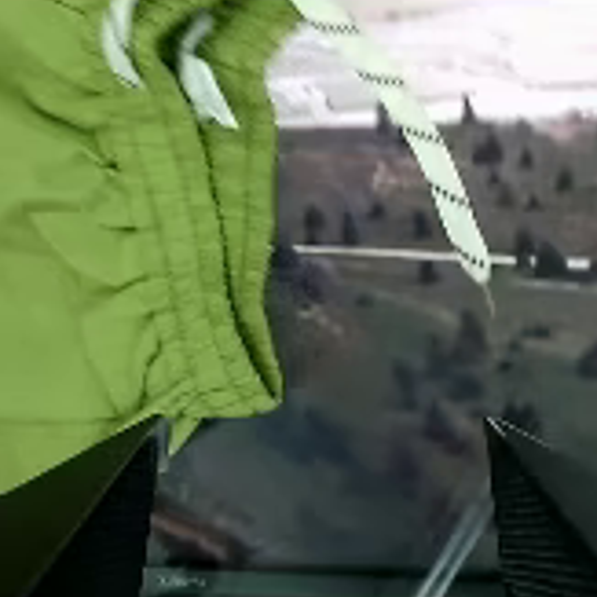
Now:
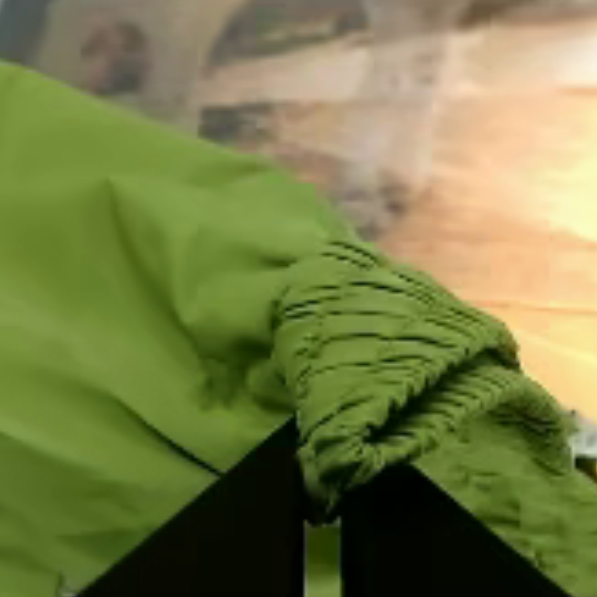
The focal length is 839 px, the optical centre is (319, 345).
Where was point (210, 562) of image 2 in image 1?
on the gripper
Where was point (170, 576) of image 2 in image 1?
on the gripper
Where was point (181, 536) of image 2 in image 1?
on the gripper
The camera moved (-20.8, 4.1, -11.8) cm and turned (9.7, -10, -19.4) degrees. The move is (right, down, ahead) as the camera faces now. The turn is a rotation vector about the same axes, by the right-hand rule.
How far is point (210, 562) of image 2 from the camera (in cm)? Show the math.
Same point in image 1: it moves with the camera, so can't triangulate
Estimated depth ≈ 11.0 cm
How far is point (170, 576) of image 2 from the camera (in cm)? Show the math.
Same point in image 1: it moves with the camera, so can't triangulate
Estimated depth ≈ 10.7 cm
